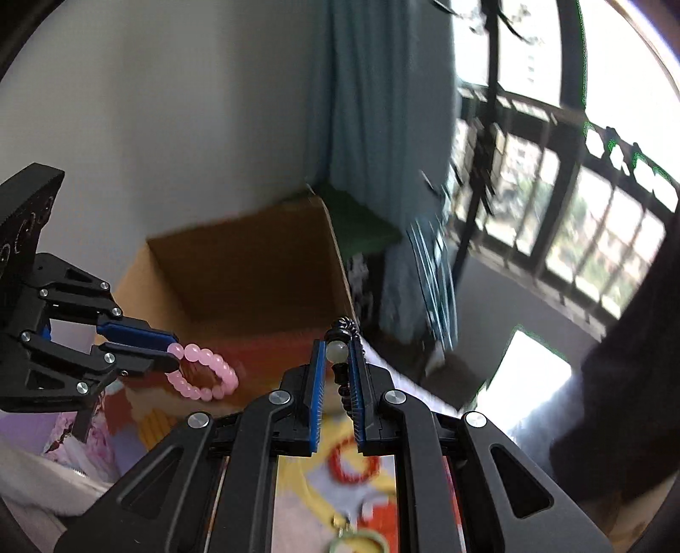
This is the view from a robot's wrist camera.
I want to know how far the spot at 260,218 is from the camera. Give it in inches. Approximately 14.6 inches.
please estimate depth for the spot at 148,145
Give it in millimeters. Depth: 571 millimeters.
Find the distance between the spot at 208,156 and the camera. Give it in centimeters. Depth: 74.3 centimeters.
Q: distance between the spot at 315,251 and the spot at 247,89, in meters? ~0.718 meters
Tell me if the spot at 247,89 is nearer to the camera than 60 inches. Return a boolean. True
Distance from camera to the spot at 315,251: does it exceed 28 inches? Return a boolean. False
